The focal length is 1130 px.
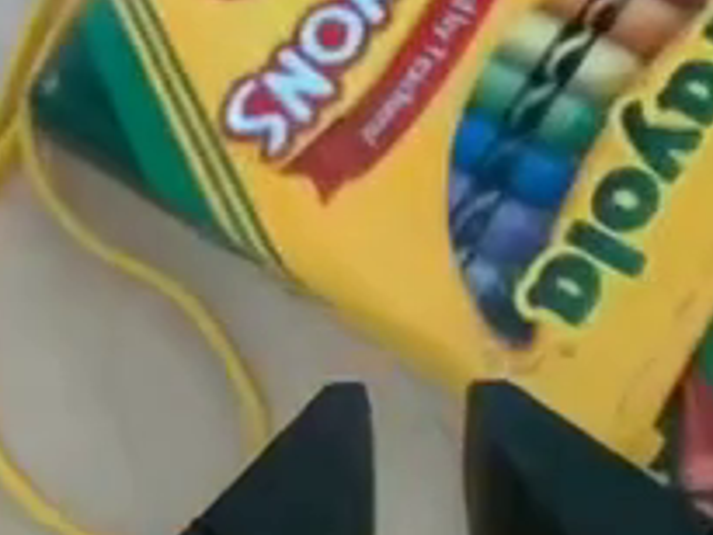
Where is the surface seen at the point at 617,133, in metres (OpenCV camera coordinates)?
(0.032, -0.016, 0.140)

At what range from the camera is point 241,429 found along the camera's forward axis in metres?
0.15

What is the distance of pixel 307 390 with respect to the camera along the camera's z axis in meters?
0.15

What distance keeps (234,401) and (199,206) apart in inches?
1.05

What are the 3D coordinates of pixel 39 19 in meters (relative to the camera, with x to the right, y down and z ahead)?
(-0.051, -0.040, 0.181)

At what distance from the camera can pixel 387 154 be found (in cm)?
14.7

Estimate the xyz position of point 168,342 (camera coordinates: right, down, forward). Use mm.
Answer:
(-26, 10, 156)

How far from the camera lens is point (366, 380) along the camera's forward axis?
0.15 metres

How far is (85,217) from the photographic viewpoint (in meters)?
0.17

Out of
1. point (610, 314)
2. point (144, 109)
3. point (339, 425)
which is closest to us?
point (339, 425)

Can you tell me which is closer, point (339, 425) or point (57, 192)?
point (339, 425)

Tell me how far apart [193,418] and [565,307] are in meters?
0.05

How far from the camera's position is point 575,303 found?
5.30 inches

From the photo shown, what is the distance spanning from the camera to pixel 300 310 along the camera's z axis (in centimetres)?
15.2

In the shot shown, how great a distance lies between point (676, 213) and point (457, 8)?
0.04 metres

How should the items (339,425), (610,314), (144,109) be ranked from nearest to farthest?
1. (339,425)
2. (610,314)
3. (144,109)

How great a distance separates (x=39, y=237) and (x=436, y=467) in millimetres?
69

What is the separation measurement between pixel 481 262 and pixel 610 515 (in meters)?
0.06

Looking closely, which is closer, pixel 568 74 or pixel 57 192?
pixel 568 74

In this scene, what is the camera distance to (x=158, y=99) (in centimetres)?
16.1

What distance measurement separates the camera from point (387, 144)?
148 millimetres

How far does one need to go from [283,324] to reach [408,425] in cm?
2.2

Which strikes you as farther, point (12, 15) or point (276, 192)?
point (12, 15)
